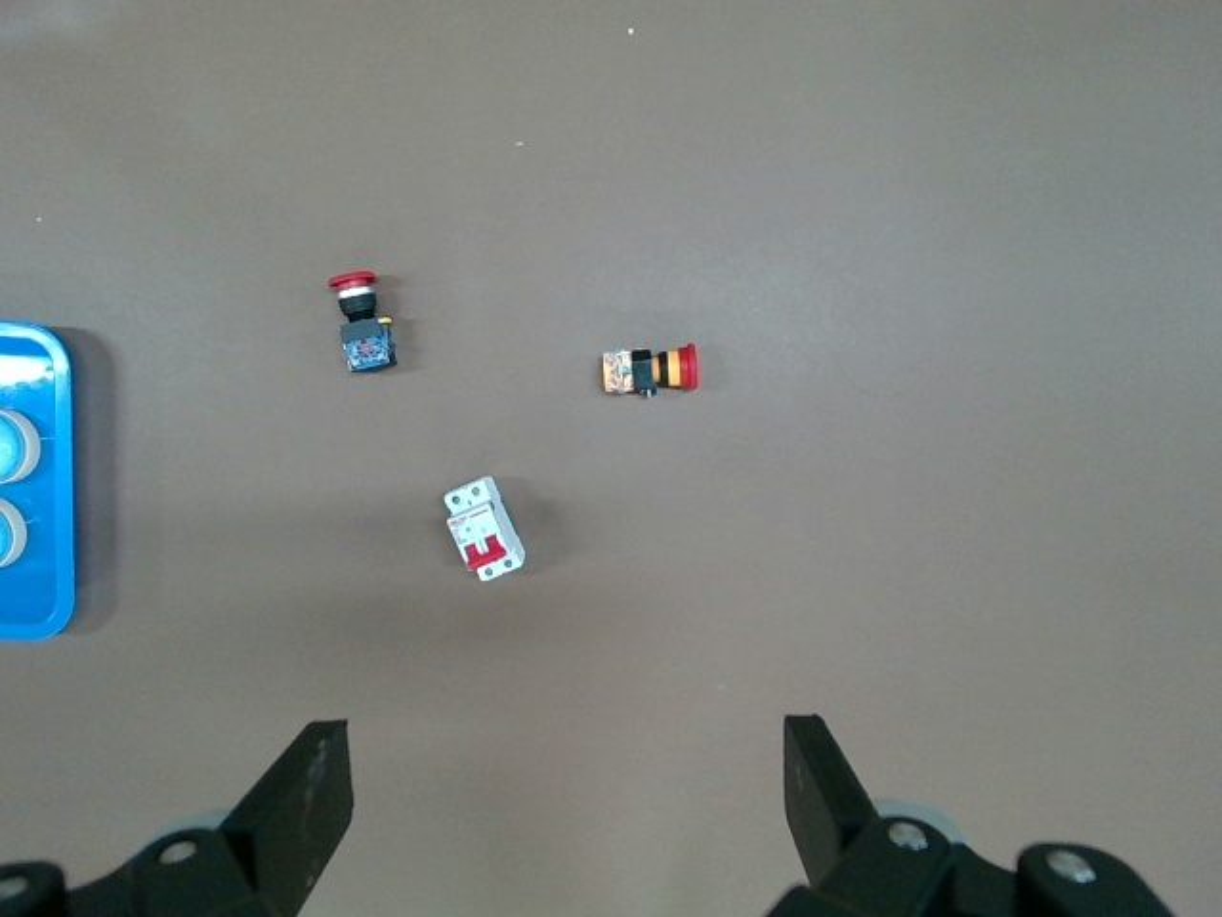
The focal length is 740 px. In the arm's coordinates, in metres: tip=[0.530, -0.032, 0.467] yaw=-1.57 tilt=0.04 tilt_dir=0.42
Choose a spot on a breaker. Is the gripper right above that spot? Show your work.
Breaker: at (485, 532)
Going straight down, the gripper lands at: (607, 487)
Error right in the picture ≈ -0.093 m
Error up in the picture ≈ -0.025 m
Picture right, in the arm's axes = (cos(yaw), sin(yaw)) = (cos(-1.57), sin(-1.57)) = (0.001, -1.000)
Picture up, in the arm's axes = (-sin(yaw), cos(yaw)) = (1.000, 0.001)
Move = error right × picture right + error up × picture up = -0.093 × (0.001, -1.000) + (-0.025) × (1.000, 0.001) = (-0.025, 0.093) m
New position = tip + move = (0.530, -0.032) + (-0.025, 0.093) = (0.505, 0.061) m
Distance to move = √((-0.025)² + 0.093²) = 0.096 m
Lined up (within 0.02 m)? 0.096 ≥ 0.02, so no
